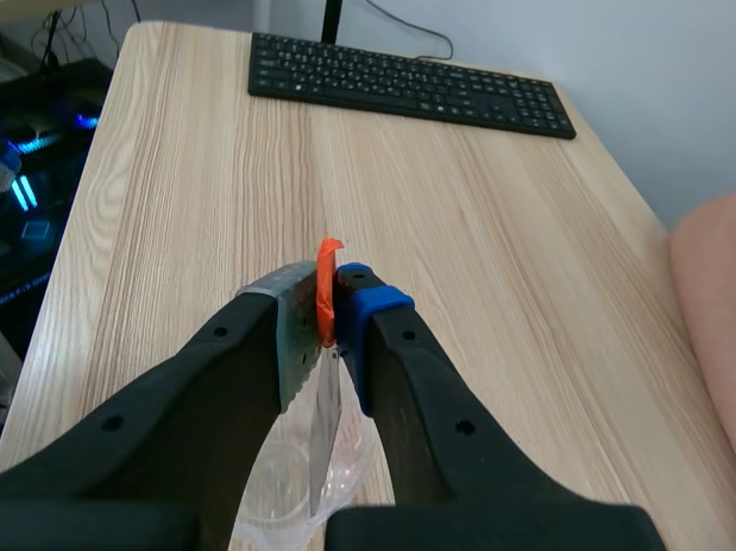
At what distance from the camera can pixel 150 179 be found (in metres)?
0.40

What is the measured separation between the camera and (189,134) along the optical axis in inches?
17.52

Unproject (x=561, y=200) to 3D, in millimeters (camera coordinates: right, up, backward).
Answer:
(215, 84, -510)

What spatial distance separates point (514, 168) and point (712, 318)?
0.25 metres

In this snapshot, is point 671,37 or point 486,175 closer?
point 486,175

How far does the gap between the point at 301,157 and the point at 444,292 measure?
0.645ft

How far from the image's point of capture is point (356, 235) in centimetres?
40.9

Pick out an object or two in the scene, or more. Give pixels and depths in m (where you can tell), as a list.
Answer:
- keyboard [407,83]: 0.568 m
- sheet [321,425]

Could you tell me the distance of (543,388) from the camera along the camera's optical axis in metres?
0.35

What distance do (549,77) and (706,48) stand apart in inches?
7.68

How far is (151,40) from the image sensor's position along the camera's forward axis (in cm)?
53.2

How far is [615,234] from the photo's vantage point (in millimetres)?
491

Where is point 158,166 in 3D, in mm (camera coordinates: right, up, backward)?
(-185, 96, -410)

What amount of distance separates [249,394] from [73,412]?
0.785ft

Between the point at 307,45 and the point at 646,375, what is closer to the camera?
the point at 646,375

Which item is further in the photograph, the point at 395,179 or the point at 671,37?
the point at 671,37

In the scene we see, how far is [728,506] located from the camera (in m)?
0.32

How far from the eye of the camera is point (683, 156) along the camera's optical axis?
63.2cm
